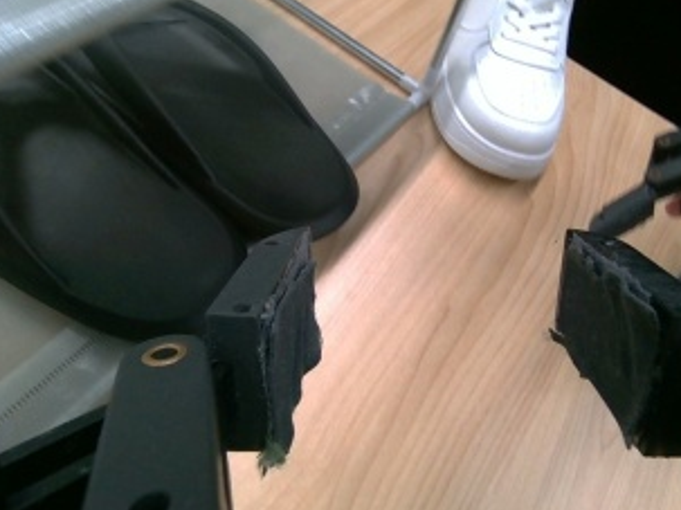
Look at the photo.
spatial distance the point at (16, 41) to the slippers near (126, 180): 184mm
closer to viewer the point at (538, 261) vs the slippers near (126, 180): The slippers near (126, 180)
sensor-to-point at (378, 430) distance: 274mm
